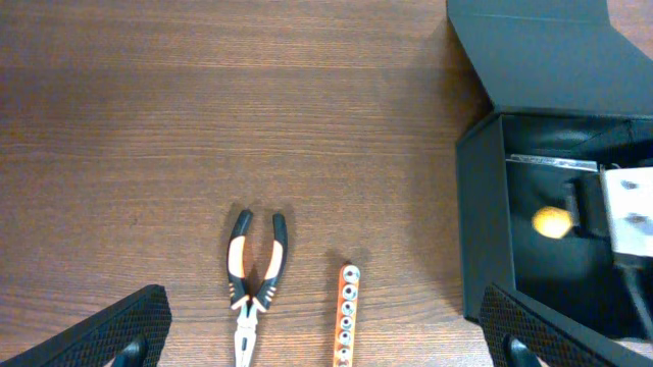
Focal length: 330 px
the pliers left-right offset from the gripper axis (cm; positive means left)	6.5
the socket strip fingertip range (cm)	22.0
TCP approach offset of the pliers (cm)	15.1
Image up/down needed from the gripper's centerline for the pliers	down
